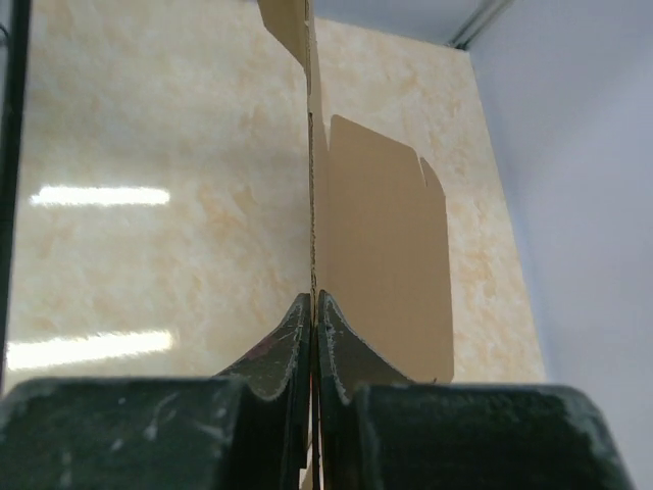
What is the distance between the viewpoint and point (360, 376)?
3.06 inches

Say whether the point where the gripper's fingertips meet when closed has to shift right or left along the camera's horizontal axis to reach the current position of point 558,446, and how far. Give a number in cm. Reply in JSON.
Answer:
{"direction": "right", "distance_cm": 2.2}

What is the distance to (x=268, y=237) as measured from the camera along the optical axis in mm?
514

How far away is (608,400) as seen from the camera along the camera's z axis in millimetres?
559

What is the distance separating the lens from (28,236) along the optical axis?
41.3 cm

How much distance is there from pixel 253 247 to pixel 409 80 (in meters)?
0.419

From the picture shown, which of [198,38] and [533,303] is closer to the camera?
[198,38]

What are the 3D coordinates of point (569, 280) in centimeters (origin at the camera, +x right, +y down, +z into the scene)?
(37.6, 4.9, 61.2)

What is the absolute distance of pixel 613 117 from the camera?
0.551 metres

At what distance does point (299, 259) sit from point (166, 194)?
0.594 ft

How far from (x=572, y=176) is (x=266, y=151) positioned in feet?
1.517

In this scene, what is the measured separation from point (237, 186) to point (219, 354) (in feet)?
0.691

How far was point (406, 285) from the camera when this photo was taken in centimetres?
56.2

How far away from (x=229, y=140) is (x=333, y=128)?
154mm

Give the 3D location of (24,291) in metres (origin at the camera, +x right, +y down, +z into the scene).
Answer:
(-0.304, 0.043, 0.399)

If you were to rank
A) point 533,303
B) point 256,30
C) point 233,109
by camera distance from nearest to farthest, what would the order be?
1. point 233,109
2. point 256,30
3. point 533,303

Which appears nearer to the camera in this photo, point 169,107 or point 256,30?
point 169,107

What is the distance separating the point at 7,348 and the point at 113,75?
13.17 inches

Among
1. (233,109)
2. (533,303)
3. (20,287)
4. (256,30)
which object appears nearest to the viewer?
(20,287)

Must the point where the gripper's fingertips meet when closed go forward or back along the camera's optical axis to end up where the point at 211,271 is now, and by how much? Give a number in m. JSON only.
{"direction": "forward", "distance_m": 0.326}

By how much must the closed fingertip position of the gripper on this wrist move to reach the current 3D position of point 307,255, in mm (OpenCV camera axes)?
(-21, -11, 379)

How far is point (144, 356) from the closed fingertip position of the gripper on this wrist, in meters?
0.348

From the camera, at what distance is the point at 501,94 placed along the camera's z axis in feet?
2.390

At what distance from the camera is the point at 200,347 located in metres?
0.448

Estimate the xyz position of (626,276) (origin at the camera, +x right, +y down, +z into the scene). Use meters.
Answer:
(0.409, 0.038, 0.537)

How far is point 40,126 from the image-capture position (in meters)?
0.445

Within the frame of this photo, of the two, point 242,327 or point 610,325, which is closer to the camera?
point 242,327
